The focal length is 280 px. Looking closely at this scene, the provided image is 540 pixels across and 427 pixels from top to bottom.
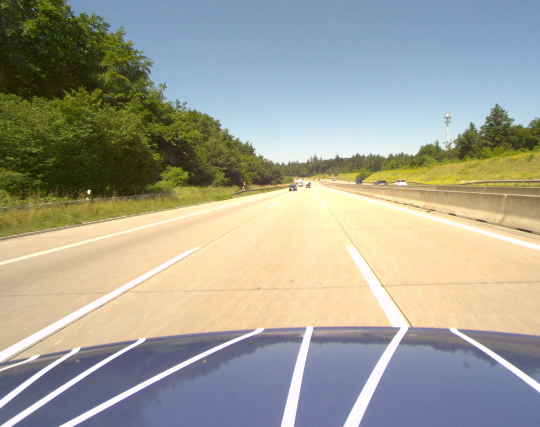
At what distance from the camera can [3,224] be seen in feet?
39.3

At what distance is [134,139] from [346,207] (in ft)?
52.8

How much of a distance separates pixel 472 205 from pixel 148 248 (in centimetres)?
1111

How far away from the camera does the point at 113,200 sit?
20.0 meters

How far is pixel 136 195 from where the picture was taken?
26074 millimetres

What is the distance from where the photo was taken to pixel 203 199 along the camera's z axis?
29099 millimetres

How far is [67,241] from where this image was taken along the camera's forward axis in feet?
34.1

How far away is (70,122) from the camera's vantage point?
60.8 feet

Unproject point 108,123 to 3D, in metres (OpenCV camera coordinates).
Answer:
(-10.36, -6.01, 19.72)

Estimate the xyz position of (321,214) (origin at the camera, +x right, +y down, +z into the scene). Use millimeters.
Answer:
(2840, 27, 14584)

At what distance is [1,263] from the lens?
7.80 metres

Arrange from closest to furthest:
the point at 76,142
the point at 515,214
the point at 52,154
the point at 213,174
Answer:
the point at 515,214, the point at 52,154, the point at 76,142, the point at 213,174

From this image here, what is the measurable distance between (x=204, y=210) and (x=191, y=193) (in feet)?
26.1

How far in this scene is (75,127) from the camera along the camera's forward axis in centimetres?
1860

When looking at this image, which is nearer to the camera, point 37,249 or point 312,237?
point 312,237

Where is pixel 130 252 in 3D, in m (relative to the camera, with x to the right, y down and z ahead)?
(-3.52, 0.97, 8.08)

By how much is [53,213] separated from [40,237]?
2819mm

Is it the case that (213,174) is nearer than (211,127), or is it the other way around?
(213,174)

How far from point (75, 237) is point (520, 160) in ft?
186

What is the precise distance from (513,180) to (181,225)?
38661mm

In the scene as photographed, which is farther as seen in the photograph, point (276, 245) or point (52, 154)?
point (52, 154)

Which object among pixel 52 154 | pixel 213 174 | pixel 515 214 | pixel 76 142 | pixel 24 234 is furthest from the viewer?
pixel 213 174

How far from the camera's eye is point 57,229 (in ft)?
41.8
